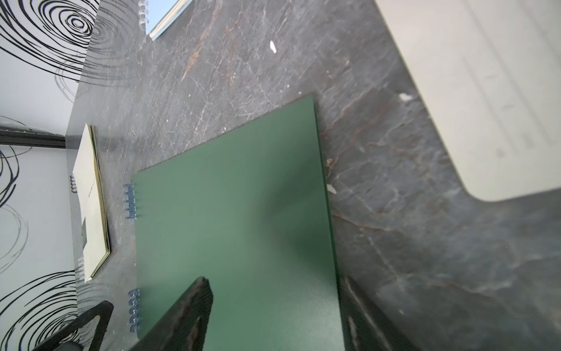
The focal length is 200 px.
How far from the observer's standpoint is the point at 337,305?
9.7 centimetres

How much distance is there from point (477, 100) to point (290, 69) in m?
0.09

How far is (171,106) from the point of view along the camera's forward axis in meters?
0.20

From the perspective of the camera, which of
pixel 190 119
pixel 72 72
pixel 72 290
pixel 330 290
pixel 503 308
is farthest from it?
pixel 72 290

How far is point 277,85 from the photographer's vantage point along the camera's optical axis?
0.12 meters

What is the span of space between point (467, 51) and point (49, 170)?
982mm

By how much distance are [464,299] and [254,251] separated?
10.1 centimetres

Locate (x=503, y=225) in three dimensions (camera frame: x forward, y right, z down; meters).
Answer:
(0.065, 0.076, 0.016)

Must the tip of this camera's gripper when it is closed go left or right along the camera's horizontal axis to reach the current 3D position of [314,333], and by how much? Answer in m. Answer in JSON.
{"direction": "right", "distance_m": 0.020}

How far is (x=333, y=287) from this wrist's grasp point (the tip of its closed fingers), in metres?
0.03

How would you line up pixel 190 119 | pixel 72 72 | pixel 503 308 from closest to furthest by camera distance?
pixel 503 308 < pixel 190 119 < pixel 72 72

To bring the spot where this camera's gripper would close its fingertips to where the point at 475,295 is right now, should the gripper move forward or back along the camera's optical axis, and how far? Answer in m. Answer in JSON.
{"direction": "back", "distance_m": 0.026}

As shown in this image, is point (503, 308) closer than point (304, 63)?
Yes

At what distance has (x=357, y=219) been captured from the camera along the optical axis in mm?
93

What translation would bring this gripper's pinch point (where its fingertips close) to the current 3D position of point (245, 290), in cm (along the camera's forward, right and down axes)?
(3.8, -2.0, 2.3)

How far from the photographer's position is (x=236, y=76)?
14.4 cm

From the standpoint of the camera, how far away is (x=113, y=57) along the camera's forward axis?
12.79 inches

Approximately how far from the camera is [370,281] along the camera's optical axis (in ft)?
0.29

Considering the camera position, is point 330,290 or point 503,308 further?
point 330,290

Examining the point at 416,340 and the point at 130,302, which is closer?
the point at 416,340

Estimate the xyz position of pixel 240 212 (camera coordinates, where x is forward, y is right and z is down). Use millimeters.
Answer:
(138, -24, 25)

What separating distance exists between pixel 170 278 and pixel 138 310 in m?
0.11

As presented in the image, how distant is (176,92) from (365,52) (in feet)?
0.59

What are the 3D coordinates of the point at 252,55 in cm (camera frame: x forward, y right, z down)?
(13.4, -1.5, -7.6)

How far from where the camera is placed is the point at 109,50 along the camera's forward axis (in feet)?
1.11

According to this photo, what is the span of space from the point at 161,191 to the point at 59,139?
0.77 metres

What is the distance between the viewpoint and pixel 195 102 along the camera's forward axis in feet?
0.58
